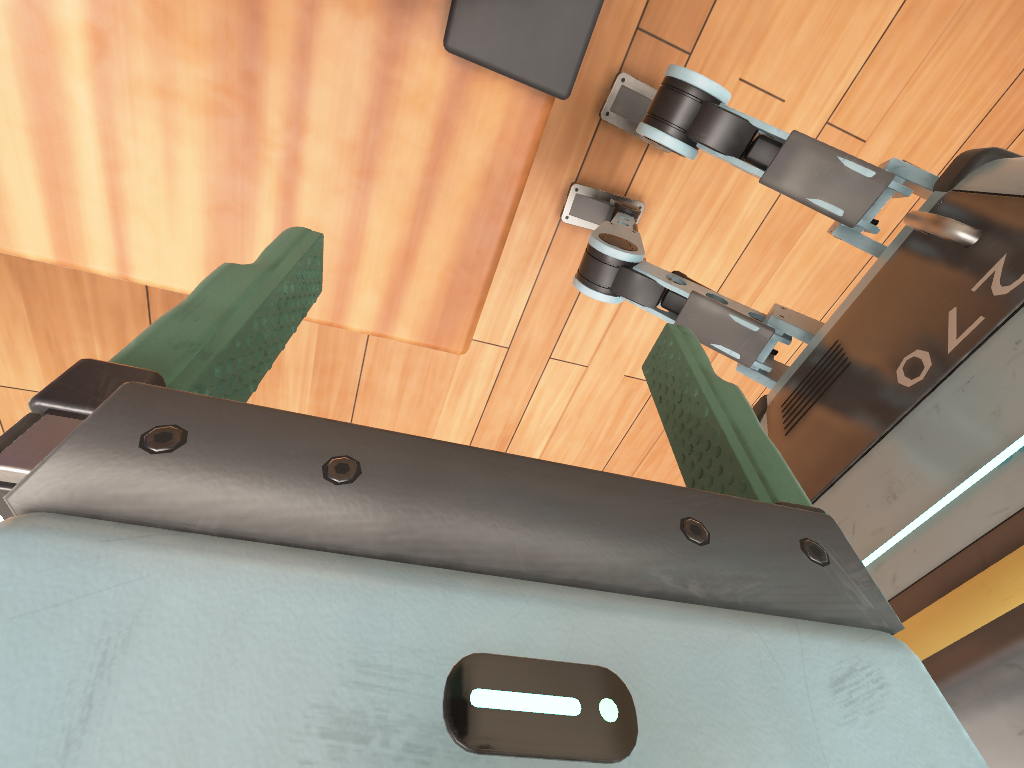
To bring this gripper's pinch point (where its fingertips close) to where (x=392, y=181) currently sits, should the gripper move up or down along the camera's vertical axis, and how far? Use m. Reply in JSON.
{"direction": "up", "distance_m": 0.126}

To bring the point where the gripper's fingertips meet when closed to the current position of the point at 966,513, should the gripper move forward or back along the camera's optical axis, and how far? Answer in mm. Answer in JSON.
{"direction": "forward", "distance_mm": 59}

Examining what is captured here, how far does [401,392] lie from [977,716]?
1.32 metres

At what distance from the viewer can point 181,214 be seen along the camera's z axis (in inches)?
13.31

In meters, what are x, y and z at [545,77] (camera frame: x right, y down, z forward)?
(0.022, -0.204, 0.305)

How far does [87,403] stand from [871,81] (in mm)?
1475

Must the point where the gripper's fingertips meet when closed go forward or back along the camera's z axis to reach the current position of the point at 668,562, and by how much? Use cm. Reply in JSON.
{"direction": "back", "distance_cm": 8.9}

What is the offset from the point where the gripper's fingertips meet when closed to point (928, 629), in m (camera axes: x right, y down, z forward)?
(0.180, 0.129, 0.043)

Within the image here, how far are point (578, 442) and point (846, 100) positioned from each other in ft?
3.78

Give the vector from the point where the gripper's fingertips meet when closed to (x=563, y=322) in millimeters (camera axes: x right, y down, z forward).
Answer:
(152, -151, 1161)

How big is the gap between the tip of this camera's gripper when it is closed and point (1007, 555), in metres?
0.22

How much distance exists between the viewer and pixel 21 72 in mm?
280

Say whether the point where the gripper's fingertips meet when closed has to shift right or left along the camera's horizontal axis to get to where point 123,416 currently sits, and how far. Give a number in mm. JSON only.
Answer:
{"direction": "left", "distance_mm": 43}

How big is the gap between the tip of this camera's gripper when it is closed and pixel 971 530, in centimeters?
23.1

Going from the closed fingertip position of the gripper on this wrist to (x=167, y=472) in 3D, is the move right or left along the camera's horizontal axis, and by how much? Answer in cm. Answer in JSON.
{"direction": "left", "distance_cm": 3.5}

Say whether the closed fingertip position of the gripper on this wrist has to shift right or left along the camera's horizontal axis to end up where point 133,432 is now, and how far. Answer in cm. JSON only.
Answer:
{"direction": "left", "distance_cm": 4.1}

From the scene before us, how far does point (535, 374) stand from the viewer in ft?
4.62

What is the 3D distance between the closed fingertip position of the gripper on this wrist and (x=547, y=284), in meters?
1.11

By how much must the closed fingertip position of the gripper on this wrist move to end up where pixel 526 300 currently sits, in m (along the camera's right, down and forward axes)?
(0.044, -0.203, 1.105)

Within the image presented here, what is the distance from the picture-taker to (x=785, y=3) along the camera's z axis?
930mm
